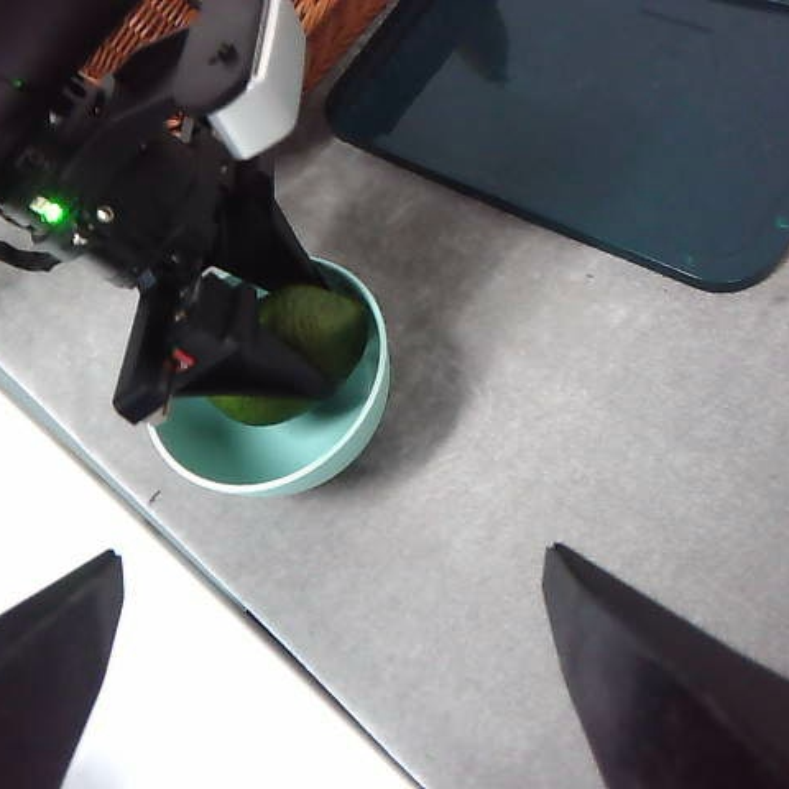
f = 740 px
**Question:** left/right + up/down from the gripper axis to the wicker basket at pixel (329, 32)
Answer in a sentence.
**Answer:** It's 0.1 inches to the left and 4.4 inches up in the gripper's frame.

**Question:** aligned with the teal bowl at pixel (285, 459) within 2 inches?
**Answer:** no

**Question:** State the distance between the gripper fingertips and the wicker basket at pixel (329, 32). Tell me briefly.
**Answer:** About 15.5 inches from the wicker basket.

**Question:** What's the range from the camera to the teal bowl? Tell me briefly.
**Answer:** Approximately 14.2 inches.

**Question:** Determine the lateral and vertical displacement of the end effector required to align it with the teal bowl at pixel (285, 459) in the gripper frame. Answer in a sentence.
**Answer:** In gripper coordinates, pointing the fingers straight at the teal bowl at pixel (285, 459) calls for a shift of 0.9 inches to the left and 3.5 inches down.

